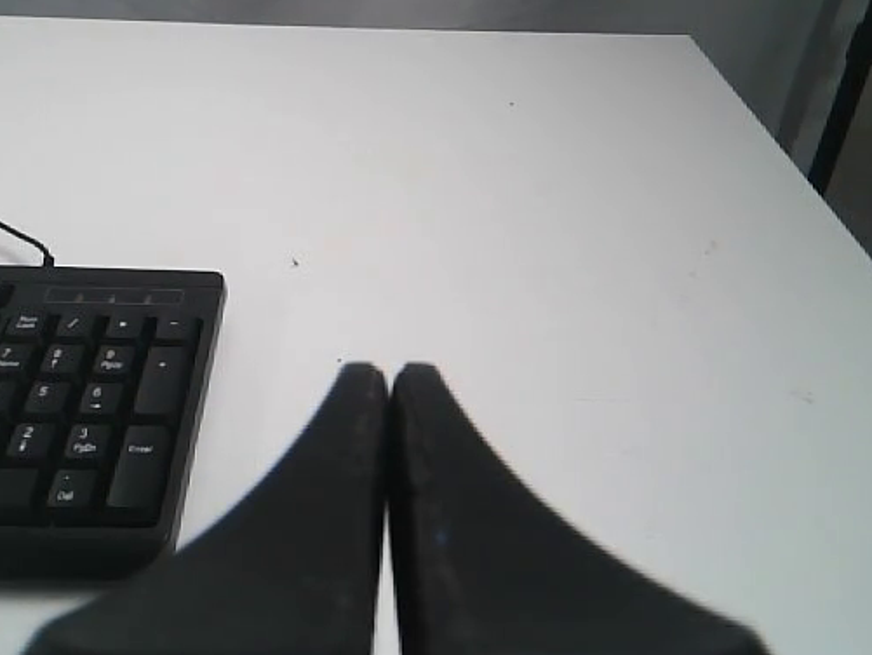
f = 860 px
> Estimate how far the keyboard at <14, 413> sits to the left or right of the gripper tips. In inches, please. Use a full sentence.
The TCP must translate sideways to align with the keyboard at <14, 413>, by 5 inches to the left.
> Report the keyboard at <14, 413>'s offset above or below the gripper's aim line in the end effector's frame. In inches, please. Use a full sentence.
The up/down offset of the keyboard at <14, 413> from the tool axis, in the gripper frame, is 4 inches down.
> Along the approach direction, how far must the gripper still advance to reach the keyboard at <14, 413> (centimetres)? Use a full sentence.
Along where the gripper points, the separation between its tips and the keyboard at <14, 413> is 17 centimetres.
